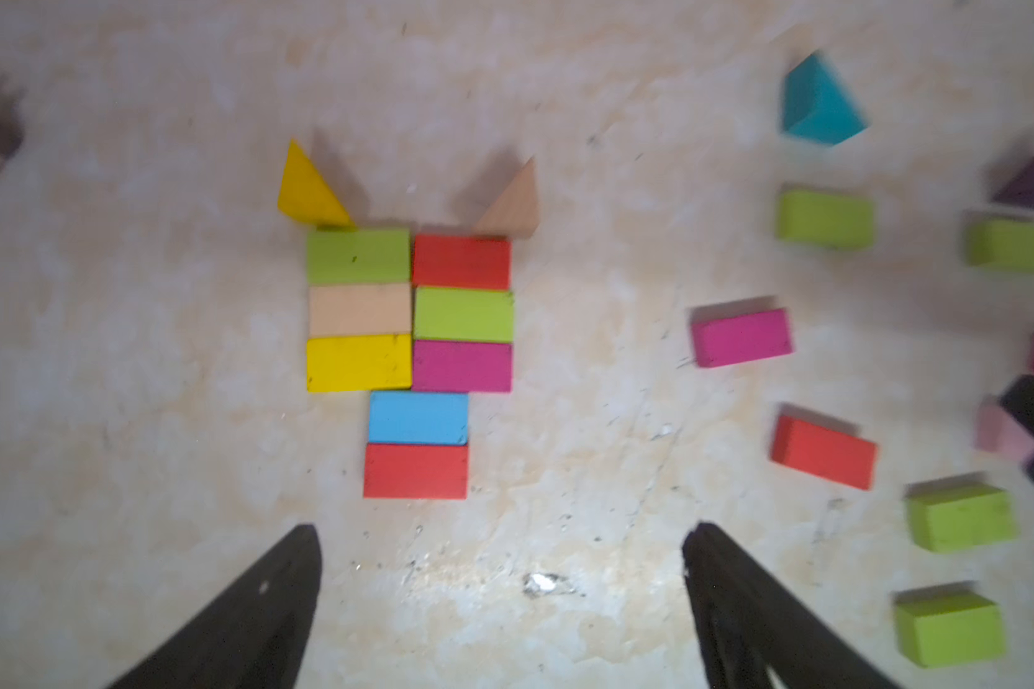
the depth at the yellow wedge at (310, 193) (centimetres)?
23.7 centimetres
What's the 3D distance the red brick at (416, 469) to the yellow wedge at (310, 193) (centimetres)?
16.1 centimetres
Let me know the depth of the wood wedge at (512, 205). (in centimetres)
24.7 centimetres
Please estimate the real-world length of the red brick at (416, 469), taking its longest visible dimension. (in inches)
2.4 inches
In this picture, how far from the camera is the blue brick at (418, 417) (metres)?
0.250 metres
